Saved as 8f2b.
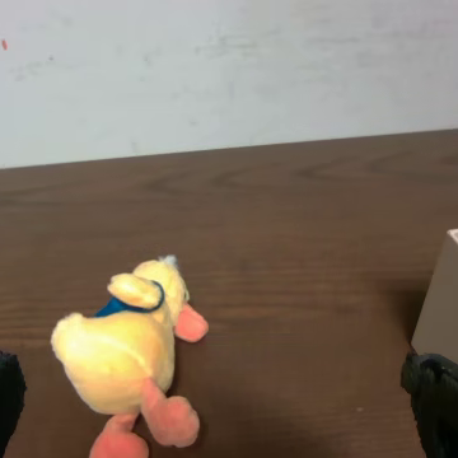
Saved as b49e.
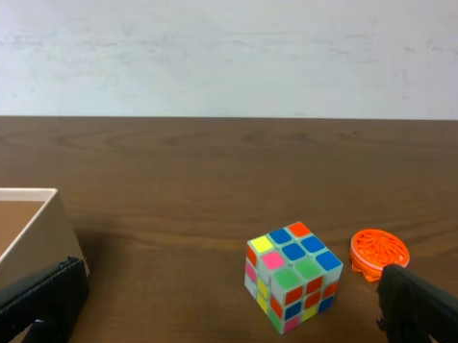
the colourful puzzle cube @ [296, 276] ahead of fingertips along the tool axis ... 10 cm
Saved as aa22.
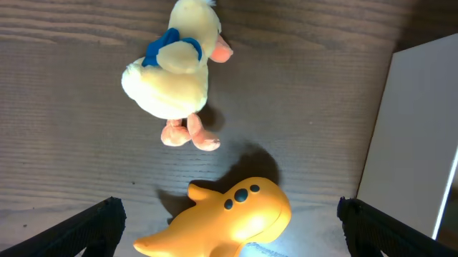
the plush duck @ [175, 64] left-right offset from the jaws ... Left by 4 cm
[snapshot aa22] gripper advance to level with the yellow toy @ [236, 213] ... 9 cm
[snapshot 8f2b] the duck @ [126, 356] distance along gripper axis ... 12 cm
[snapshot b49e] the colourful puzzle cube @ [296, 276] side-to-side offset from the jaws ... Right by 5 cm
